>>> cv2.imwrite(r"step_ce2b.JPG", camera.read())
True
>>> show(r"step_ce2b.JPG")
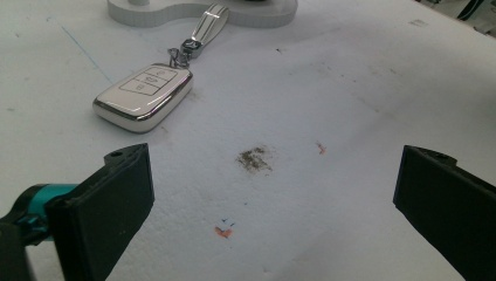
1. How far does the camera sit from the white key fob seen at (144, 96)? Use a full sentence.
From the lens, the white key fob seen at (144, 96) is about 168 mm away.
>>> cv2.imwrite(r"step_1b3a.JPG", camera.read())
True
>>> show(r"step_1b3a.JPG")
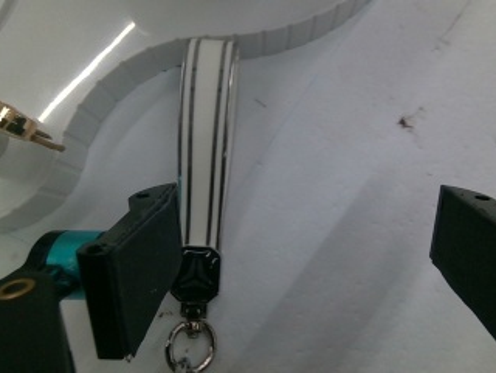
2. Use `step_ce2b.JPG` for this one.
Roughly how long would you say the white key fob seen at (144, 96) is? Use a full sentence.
Measured end to end, the white key fob seen at (144, 96) is approximately 68 mm.
